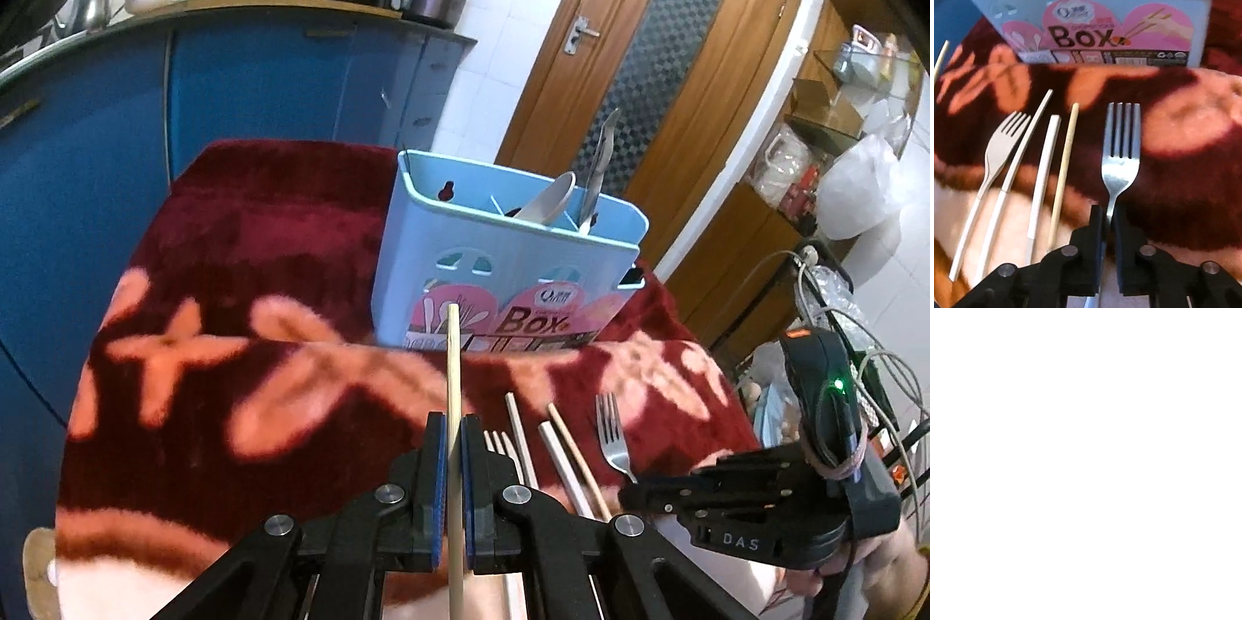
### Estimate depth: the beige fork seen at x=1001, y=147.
Estimated at 156 millimeters.

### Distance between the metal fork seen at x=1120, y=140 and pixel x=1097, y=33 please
85 millimeters

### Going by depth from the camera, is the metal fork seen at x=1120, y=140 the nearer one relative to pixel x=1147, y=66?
Yes

